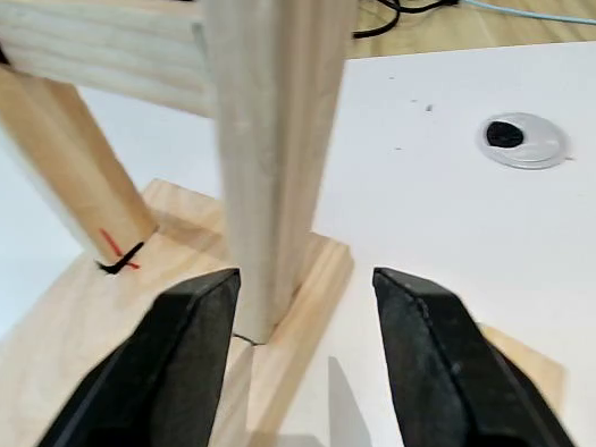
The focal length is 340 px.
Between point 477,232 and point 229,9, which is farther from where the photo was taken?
point 477,232

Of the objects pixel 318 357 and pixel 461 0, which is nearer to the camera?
pixel 318 357

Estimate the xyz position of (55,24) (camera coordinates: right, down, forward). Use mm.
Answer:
(-70, -57, 107)

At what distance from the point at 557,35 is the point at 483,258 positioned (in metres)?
0.286

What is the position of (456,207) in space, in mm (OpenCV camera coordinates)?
(98, -10, 213)

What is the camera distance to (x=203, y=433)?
73 millimetres

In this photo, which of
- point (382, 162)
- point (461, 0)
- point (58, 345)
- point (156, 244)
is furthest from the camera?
point (461, 0)

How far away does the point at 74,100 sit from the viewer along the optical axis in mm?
159

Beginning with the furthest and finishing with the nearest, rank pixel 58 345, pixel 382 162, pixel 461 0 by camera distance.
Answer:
pixel 461 0 > pixel 382 162 > pixel 58 345

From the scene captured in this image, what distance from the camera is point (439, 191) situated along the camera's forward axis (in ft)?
0.732

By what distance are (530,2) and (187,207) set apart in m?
0.427

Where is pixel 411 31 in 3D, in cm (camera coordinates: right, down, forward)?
(11.8, -19.8, 37.8)

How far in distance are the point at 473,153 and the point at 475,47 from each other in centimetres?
16.4

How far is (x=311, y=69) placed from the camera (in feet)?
0.274

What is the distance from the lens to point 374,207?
0.221 metres

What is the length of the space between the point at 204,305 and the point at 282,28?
0.056 metres

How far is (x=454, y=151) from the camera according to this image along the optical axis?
244 millimetres

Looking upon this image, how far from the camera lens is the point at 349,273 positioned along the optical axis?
0.190 metres

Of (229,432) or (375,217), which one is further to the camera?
(375,217)

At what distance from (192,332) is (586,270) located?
204mm

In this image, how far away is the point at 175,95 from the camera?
3.85 inches

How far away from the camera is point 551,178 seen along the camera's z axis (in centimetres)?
21.8

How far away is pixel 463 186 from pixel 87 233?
21.7 centimetres
